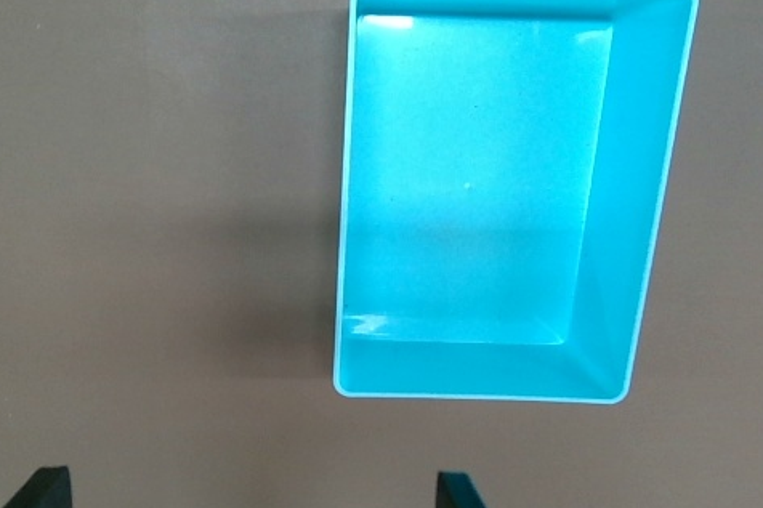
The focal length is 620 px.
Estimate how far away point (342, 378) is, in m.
0.52
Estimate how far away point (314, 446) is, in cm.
63.0
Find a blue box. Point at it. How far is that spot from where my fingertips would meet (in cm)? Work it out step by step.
Where the fingertips would meet: at (259, 487), depth: about 16.4 cm
Blue box: at (512, 103), depth: about 54.3 cm
Ahead = object depth - fingertip depth = 54.3 - 16.4 = 37.9 cm
Right of the fingertips: about 19.7 cm
Down from the fingertips: about -19.9 cm
Distance = sqrt(ahead^2 + right^2 + down^2) = sqrt(37.9^2 + 19.7^2 + (-19.9)^2) = 47.1 cm
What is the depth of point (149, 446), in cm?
63.3
